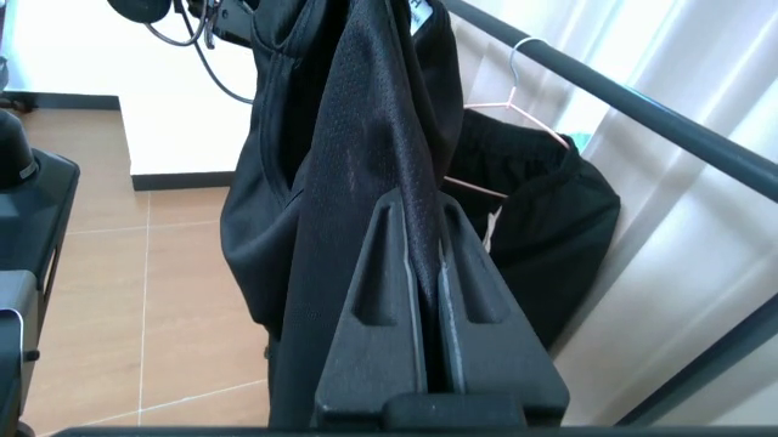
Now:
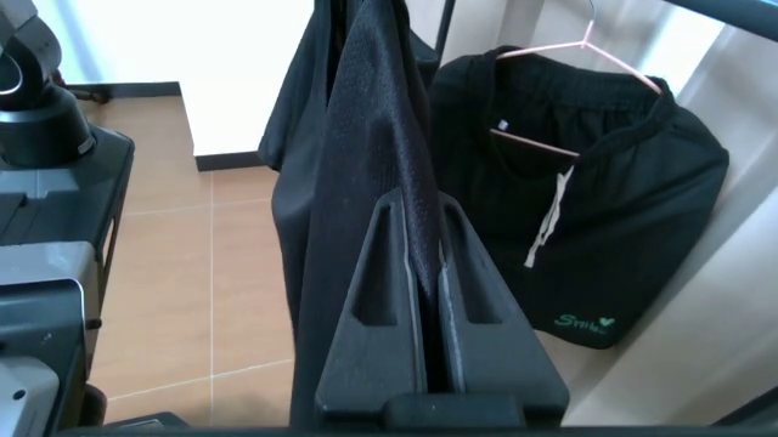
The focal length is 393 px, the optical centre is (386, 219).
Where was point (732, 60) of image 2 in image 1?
[621, 126]
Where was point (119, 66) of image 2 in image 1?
[48, 75]
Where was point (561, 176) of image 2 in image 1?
[491, 215]
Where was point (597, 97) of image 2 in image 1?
[520, 148]
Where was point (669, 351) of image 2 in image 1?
[582, 369]
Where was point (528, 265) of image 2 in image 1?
hidden
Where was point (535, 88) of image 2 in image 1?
[469, 137]
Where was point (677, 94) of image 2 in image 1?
[581, 151]
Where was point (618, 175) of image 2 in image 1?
[537, 215]
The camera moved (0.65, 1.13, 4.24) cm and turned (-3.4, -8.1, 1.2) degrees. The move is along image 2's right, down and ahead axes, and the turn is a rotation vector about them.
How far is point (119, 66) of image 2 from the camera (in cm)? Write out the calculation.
Match in image 1: (48, 75)
Lens distortion: small
With the camera's turn undone = (48, 75) rotated by (3.4, 8.1, -1.2) degrees = (126, 70)
Shift in x = 126 − 119 = 7 px, too small to triangulate
Estimated depth ≈ 210.0 cm
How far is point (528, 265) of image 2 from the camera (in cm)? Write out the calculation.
Match in image 1: hidden, so can't triangulate
Estimated depth ≈ 59.5 cm
